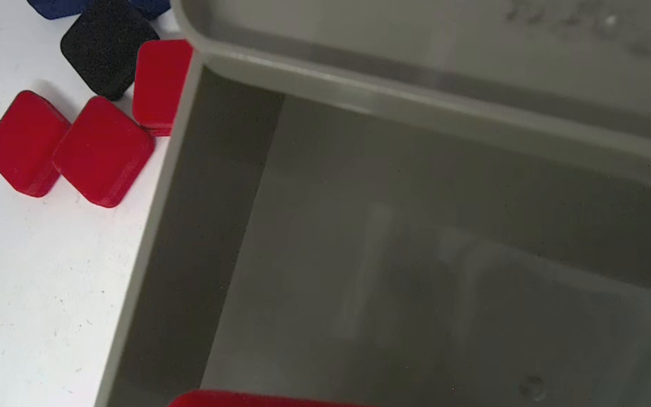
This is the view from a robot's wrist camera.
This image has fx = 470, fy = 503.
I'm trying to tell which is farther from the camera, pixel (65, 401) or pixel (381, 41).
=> Pixel (65, 401).
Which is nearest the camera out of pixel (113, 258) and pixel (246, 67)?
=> Pixel (246, 67).
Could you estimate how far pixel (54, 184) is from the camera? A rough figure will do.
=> 0.32 m.
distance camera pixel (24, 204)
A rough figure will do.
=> 0.33 m.
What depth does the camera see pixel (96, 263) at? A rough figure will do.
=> 0.31 m.
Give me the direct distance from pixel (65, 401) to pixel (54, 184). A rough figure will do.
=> 0.15 m.
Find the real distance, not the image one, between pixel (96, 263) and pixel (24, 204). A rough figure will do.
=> 0.08 m.
